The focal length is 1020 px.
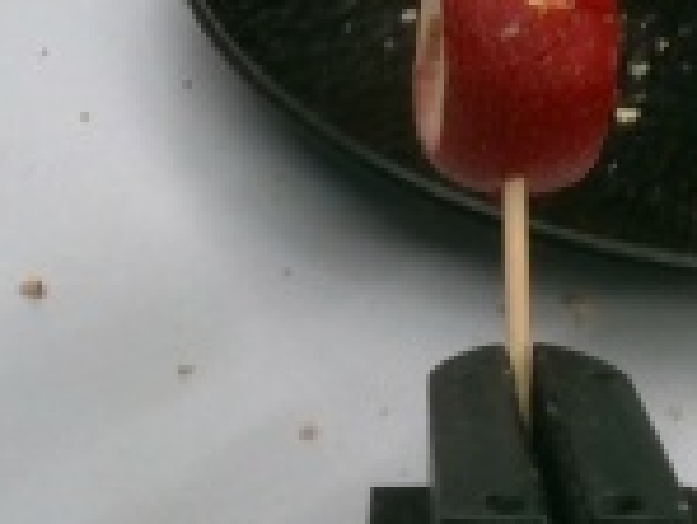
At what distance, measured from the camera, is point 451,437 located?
0.287ft

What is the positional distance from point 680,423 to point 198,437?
8.1 centimetres

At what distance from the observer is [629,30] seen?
0.237 m

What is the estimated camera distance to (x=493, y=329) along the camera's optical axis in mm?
182

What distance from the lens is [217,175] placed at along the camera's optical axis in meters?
0.206

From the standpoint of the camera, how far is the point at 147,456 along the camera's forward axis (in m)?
0.160

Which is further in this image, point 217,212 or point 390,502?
point 217,212

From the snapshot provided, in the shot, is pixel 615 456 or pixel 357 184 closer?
pixel 615 456

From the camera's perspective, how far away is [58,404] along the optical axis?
0.166 meters

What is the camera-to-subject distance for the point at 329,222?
0.199 m

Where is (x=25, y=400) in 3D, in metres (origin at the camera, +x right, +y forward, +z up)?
(-0.052, 0.166, -0.023)

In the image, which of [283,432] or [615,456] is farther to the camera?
[283,432]

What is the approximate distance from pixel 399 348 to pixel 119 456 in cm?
5.1

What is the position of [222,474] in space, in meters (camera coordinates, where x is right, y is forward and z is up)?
(-0.020, 0.158, -0.034)

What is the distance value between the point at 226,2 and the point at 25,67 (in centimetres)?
4.9

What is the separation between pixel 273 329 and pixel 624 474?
106 millimetres

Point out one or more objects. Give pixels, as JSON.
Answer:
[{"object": "skewer", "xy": [512, 283]}]

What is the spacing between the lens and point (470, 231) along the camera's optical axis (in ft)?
0.654
